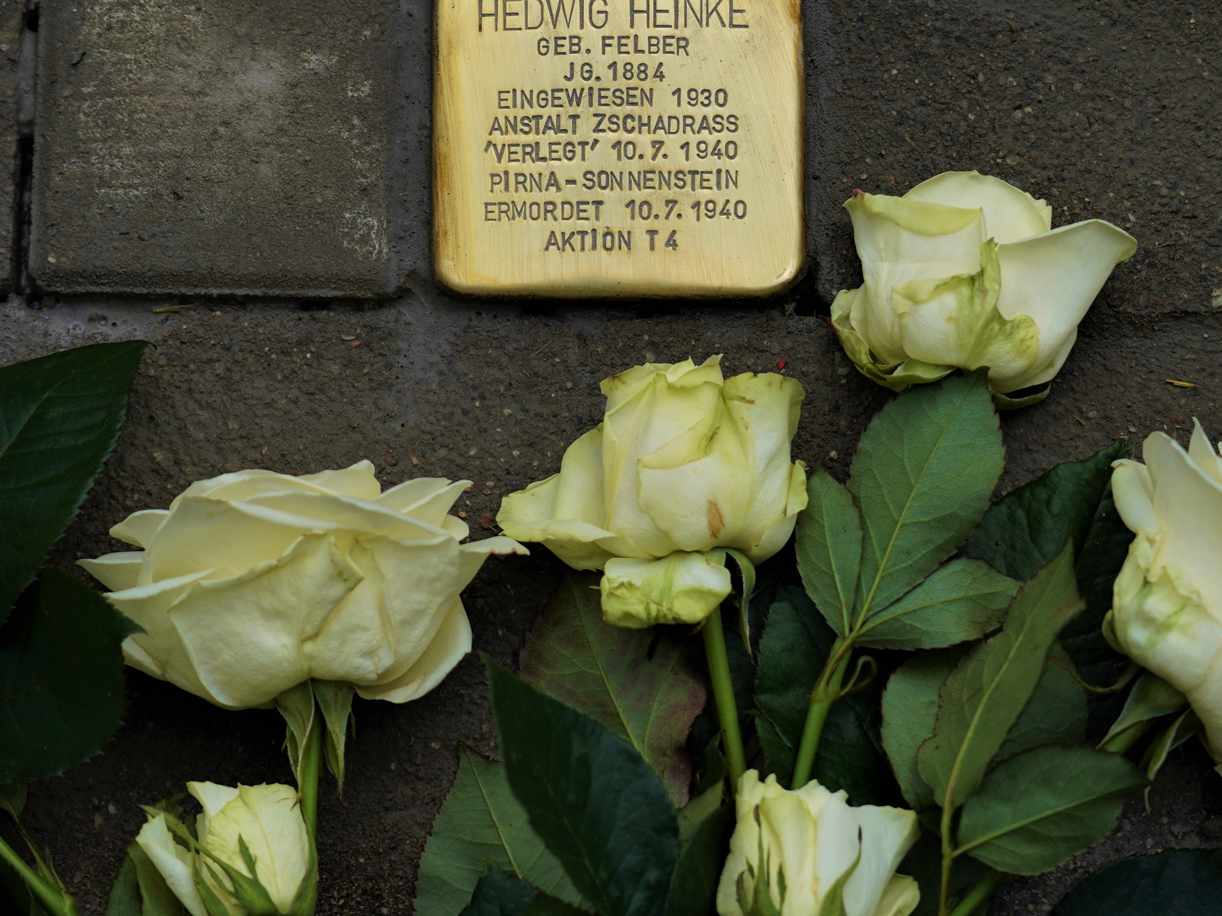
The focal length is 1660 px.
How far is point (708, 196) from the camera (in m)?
0.457
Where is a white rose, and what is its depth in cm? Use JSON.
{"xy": [296, 586], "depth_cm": 37.2}
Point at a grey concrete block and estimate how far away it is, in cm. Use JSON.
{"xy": [214, 115], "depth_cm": 46.2}
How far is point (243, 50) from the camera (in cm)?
46.5
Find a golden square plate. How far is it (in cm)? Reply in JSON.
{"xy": [618, 119], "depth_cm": 45.8}
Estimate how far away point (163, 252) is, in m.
0.456
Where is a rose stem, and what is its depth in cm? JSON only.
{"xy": [310, 834], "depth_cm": 38.7}
